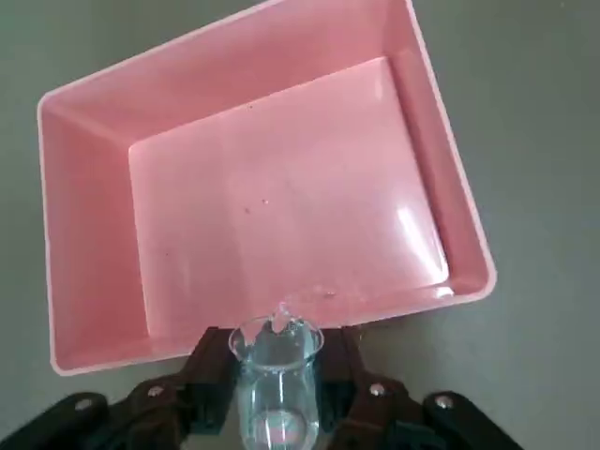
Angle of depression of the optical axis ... 72 deg
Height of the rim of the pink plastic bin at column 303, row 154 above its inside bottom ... 100 millimeters
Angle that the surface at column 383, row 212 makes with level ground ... 0 deg
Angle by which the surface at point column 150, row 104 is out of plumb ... 2 deg
